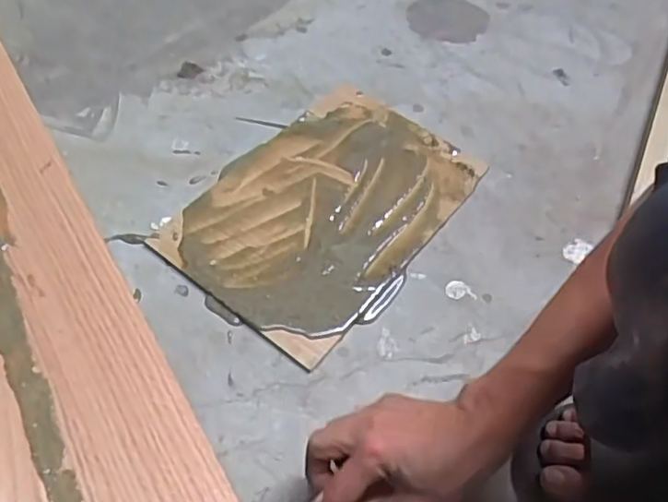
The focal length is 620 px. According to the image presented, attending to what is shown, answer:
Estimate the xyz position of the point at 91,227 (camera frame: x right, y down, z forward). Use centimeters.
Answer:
(-23.3, -2.3, 59.7)

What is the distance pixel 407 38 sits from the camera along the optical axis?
89.7cm

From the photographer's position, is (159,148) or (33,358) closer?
(33,358)

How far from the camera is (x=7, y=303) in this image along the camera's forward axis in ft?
1.801

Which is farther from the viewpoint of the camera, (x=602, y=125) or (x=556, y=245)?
(x=602, y=125)

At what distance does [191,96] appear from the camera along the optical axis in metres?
0.785

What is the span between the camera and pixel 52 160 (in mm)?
642

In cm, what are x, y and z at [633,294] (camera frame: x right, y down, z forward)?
(13.0, 1.9, 26.9)

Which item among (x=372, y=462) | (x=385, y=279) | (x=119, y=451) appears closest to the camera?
(x=372, y=462)

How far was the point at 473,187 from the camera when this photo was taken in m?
0.729

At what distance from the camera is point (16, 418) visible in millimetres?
491

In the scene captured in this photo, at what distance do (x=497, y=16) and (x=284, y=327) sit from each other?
606 mm

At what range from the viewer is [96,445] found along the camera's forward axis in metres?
0.483

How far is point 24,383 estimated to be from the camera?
50.9 cm

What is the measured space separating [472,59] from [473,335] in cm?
43.8

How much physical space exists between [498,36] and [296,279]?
0.507 metres

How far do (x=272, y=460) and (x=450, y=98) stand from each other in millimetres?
523

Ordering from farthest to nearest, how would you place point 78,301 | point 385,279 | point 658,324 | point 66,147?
point 66,147 > point 385,279 > point 78,301 > point 658,324

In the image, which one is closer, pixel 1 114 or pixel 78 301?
pixel 78 301

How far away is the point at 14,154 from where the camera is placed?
2.107 ft

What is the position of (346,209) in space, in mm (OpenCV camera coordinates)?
(14, -46, 695)

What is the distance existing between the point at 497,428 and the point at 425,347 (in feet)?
0.667

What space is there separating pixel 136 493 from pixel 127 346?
4.83 inches
